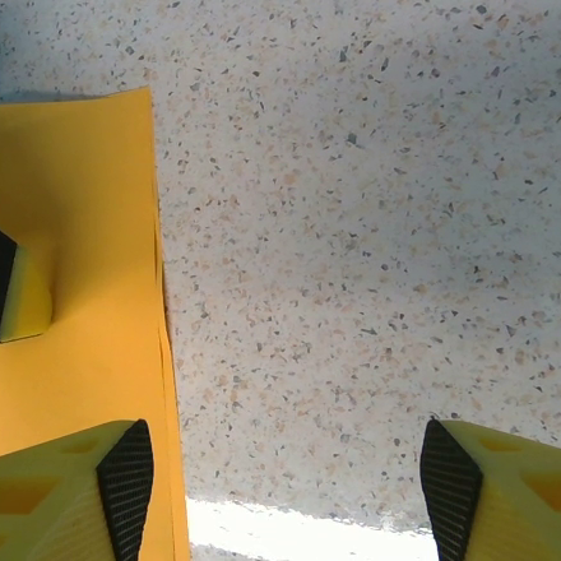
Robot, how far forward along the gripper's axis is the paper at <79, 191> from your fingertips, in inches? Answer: 5.7 in
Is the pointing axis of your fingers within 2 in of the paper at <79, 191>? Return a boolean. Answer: False
